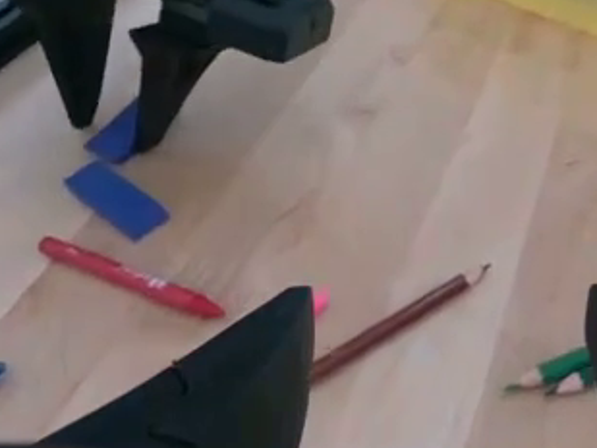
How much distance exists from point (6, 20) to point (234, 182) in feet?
0.58

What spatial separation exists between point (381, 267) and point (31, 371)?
141 mm

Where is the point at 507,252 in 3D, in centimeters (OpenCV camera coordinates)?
(9.3, 1.3, 26.9)

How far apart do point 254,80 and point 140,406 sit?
0.997 ft

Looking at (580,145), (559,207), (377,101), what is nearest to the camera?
(559,207)

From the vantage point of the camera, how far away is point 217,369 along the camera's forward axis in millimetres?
76

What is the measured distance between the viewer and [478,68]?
35.2cm

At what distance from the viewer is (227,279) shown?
273mm

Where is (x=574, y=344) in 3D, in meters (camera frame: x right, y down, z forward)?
(0.110, 0.049, 0.238)

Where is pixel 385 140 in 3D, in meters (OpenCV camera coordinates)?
(0.045, -0.043, 0.320)

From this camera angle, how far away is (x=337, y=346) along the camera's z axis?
0.25m

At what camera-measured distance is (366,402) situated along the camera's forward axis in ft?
0.76

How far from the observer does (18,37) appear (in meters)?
0.38

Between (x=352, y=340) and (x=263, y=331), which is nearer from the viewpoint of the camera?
(x=263, y=331)

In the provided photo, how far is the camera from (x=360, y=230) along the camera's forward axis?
0.28 metres

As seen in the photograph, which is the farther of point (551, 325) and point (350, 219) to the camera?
point (350, 219)

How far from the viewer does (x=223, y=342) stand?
8.4 centimetres

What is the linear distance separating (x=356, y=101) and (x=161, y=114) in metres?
0.10

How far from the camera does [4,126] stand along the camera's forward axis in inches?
13.53

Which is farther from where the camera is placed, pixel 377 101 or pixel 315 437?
pixel 377 101

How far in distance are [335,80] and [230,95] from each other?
58 mm

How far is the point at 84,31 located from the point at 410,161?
0.16m

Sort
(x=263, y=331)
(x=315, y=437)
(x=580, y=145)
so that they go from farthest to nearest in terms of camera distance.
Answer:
1. (x=580, y=145)
2. (x=315, y=437)
3. (x=263, y=331)
